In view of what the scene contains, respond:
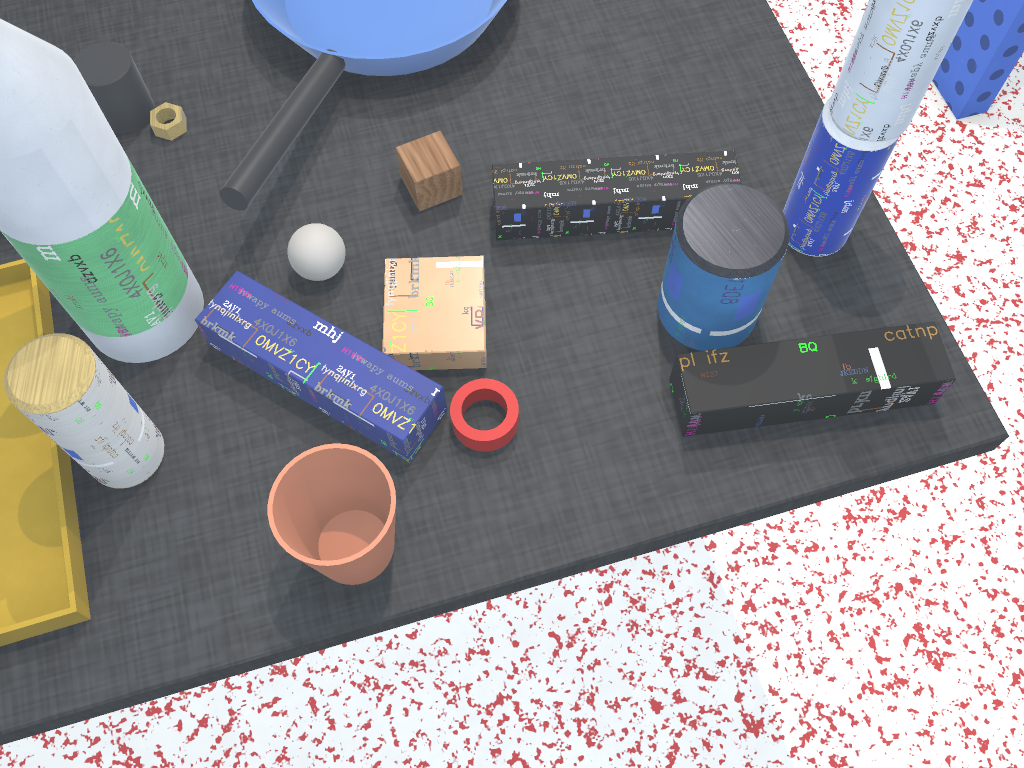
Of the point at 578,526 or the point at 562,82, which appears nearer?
the point at 578,526

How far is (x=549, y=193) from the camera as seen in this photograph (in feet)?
2.46

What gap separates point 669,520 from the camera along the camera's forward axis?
681mm

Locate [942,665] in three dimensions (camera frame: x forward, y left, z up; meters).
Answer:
(1.364, -0.585, -0.382)

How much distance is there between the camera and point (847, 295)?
0.76 m

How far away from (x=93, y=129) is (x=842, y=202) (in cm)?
48.8

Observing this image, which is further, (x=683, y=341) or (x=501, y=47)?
(x=501, y=47)

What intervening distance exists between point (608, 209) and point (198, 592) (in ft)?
1.30

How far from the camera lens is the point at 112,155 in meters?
0.59

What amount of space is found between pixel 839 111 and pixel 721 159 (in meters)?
0.13

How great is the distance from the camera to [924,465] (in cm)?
71.0

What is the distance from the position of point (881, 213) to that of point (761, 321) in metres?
0.14

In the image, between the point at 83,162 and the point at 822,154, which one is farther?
the point at 822,154

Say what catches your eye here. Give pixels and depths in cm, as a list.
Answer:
- ball [316, 252]: 73.3 cm
- box [809, 378]: 68.1 cm

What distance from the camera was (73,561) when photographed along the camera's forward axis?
656 mm

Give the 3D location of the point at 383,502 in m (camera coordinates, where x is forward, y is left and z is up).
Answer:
(0.646, 0.083, -0.076)

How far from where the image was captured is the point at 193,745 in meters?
1.33

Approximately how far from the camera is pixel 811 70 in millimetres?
1824
